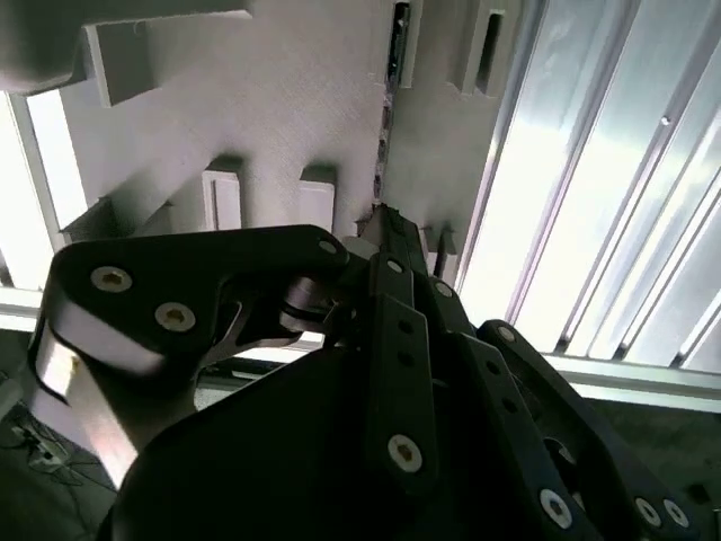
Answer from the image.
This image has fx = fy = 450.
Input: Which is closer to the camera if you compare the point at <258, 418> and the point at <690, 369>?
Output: The point at <258, 418>.
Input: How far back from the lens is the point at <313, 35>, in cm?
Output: 19.2 centimetres.
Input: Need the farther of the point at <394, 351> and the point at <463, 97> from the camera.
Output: The point at <463, 97>.
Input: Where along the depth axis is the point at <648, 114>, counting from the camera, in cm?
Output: 21.0 centimetres.
